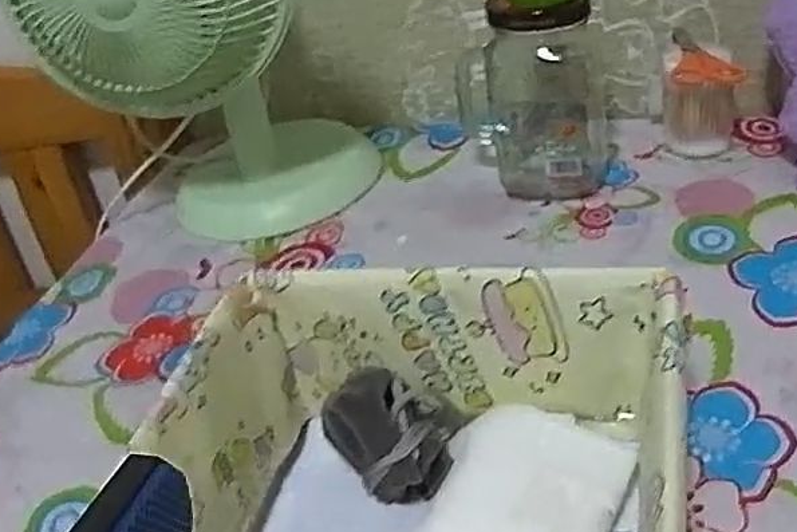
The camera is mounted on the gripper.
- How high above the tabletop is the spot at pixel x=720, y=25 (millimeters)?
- 77 mm
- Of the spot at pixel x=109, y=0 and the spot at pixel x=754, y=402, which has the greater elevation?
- the spot at pixel x=109, y=0
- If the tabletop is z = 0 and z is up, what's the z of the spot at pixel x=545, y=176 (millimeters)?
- 23 mm
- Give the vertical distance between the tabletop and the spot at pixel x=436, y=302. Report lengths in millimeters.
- 87 mm
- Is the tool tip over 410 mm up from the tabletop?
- no
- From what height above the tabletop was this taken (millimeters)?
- 294 mm
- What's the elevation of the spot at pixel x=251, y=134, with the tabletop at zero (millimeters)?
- 55 mm
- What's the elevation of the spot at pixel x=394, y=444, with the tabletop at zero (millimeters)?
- 47 mm
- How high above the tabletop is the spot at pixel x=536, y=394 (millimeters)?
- 39 mm
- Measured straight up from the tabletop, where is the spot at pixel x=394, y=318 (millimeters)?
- 79 mm
